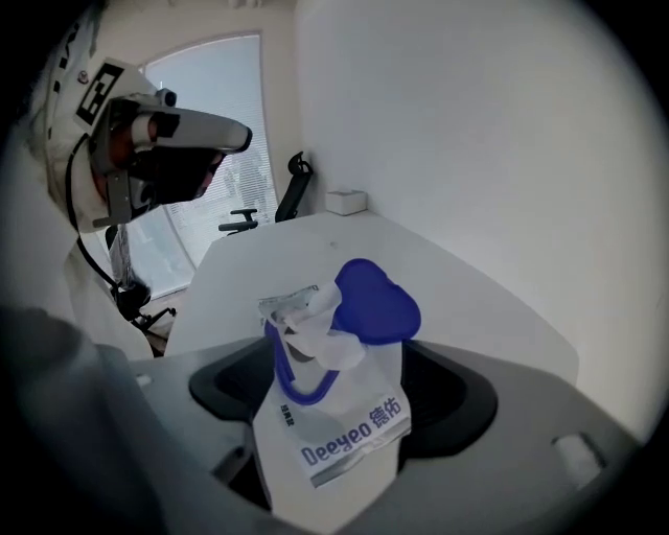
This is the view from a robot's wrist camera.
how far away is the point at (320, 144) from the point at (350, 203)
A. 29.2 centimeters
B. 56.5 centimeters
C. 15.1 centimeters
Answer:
B
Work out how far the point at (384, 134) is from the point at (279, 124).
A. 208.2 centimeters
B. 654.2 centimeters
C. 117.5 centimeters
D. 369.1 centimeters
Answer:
C
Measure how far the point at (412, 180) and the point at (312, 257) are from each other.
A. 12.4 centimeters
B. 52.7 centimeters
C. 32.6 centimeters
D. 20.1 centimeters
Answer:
C
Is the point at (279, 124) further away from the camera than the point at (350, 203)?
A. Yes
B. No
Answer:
A
